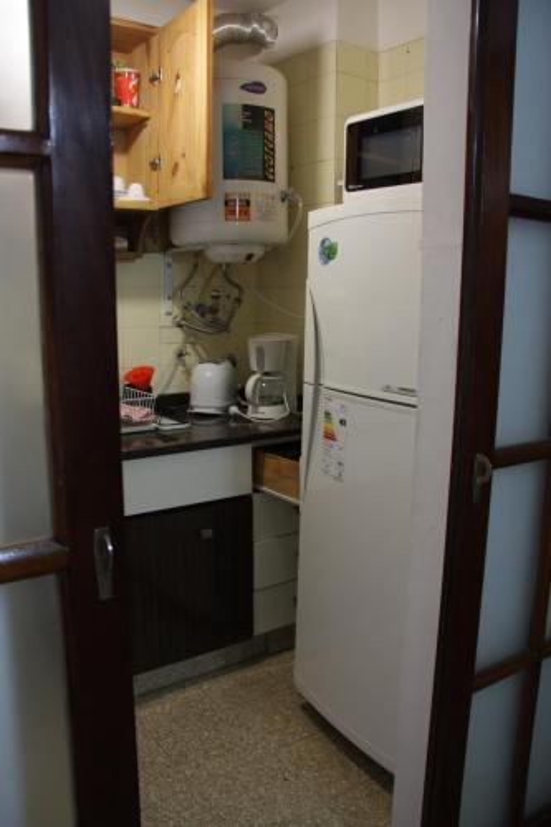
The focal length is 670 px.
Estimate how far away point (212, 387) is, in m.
2.666
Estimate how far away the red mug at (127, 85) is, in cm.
248.6
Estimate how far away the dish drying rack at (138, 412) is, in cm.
246.4
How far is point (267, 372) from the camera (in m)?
2.613
